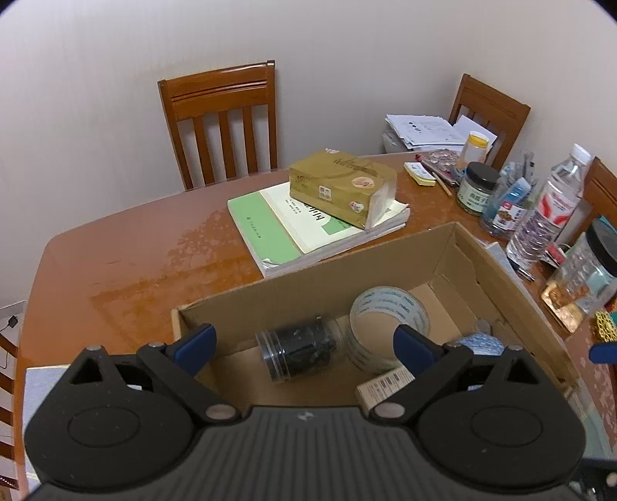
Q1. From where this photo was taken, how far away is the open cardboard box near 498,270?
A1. The depth is 9.3 inches.

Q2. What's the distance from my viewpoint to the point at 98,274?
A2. That's 14.0 inches.

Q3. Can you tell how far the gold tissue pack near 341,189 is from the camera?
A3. Roughly 14.2 inches from the viewpoint.

